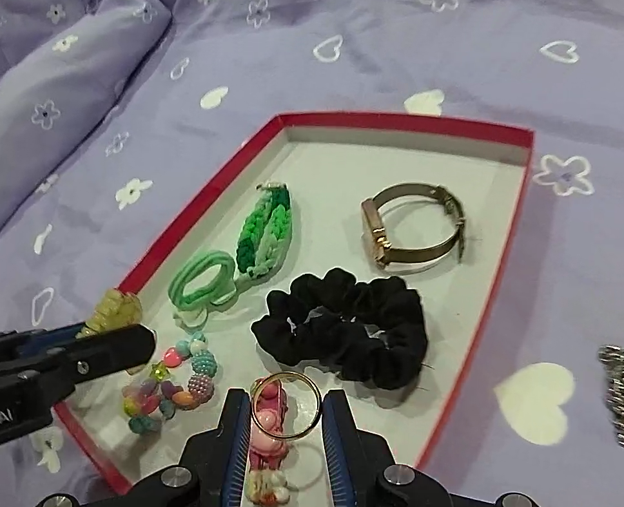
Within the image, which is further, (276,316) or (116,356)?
(276,316)

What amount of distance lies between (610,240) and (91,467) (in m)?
0.33

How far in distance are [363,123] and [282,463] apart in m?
0.24

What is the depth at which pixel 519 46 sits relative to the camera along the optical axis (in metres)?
0.29

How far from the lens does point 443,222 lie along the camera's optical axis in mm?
228

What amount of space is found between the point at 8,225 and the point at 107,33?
34.5cm

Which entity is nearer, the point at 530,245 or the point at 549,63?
the point at 530,245

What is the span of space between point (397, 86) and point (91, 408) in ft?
1.18

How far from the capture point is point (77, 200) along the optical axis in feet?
1.35

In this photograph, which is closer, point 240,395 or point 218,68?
point 240,395

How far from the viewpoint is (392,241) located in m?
0.23

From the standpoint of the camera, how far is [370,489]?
7.2 centimetres

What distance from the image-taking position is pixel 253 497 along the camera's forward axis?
14.6 centimetres

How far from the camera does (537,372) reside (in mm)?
149

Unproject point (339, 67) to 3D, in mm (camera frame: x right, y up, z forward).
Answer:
(31, 193, 380)

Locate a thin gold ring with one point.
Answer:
[283, 401]

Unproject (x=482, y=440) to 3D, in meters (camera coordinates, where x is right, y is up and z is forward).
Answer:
(0.071, -0.073, 0.137)

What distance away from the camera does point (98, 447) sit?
0.18 m
